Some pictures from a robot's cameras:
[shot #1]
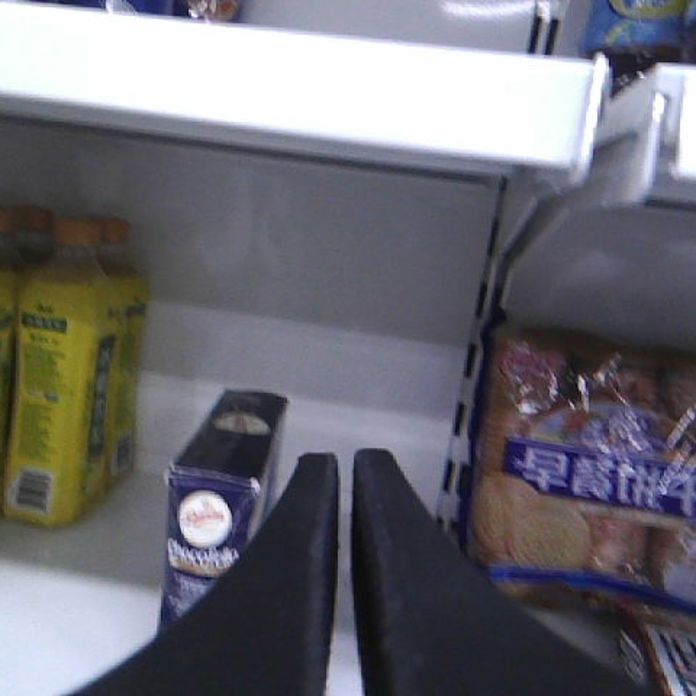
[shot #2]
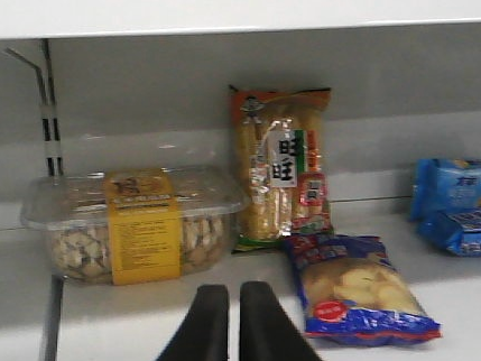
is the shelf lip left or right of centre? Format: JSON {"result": "left"}
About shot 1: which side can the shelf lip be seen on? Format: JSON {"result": "right"}
